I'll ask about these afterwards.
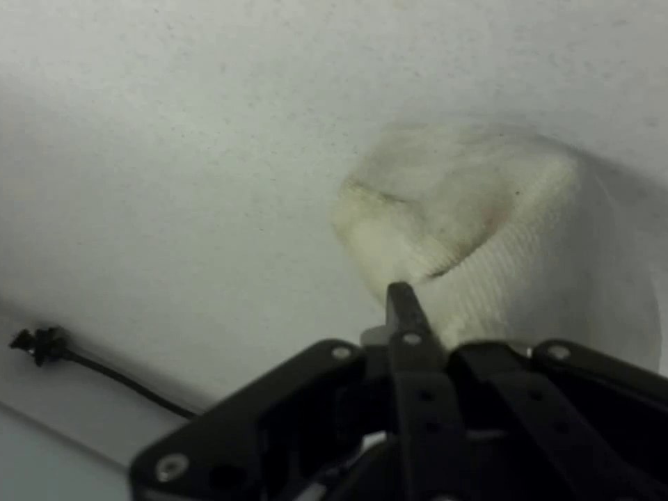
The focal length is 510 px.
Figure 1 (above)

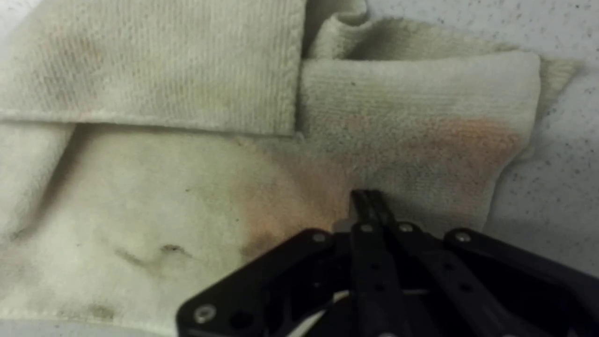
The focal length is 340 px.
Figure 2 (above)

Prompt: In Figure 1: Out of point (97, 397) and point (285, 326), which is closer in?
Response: Point (285, 326), by the look of it.

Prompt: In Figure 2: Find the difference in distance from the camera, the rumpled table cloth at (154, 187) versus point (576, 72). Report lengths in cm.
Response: About 3.7 cm.

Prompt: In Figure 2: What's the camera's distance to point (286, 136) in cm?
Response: Its depth is about 15.5 cm.

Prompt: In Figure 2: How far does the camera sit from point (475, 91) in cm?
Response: 13.8 cm.

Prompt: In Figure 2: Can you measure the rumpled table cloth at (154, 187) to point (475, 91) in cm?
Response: Close to 15.5 cm.

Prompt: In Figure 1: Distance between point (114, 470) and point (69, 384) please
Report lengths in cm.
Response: I get 12.2 cm.

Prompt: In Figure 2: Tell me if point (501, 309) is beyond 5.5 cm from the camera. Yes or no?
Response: Yes

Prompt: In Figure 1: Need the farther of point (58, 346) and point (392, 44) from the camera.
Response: Looks like point (58, 346).

